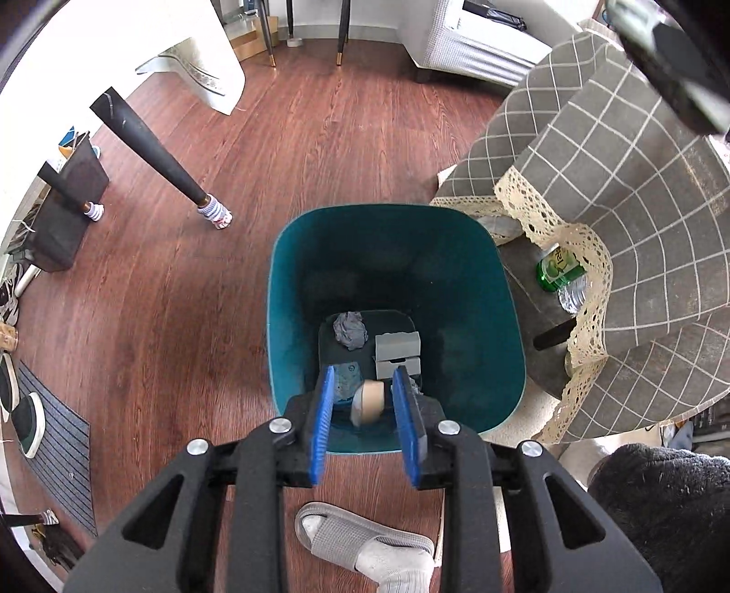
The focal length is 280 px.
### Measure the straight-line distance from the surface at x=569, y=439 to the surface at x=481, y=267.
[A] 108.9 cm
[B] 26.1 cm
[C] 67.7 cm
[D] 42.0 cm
[B] 26.1 cm

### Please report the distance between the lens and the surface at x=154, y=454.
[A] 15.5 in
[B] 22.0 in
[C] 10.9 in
[A] 15.5 in

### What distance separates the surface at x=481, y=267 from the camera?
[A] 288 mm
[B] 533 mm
[A] 288 mm

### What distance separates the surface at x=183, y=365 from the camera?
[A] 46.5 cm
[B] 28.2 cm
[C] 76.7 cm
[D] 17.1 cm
[A] 46.5 cm

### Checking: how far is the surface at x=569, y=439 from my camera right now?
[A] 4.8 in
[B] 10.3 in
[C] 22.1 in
[B] 10.3 in

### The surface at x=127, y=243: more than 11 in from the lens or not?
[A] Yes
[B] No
[A] Yes

